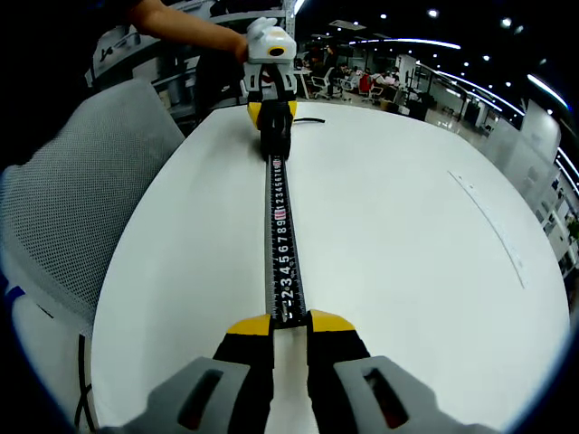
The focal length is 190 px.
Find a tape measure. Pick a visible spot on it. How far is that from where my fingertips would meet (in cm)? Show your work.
Where the fingertips would meet: at (299, 311), depth ≈ 12.5 cm
Tape measure: at (284, 291), depth ≈ 12.9 cm
Ahead = object depth - fingertip depth = 12.9 - 12.5 = 0.4 cm
Right of the fingertips ≈ -1.0 cm
Down from the fingertips ≈ -1.4 cm
Total distance = √(ahead² + right² + down²) = √(0.4² + (-1.0)² + (-1.4)²) = 1.8 cm
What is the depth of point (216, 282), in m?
0.148
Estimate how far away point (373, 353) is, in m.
0.110
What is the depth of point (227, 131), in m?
0.371
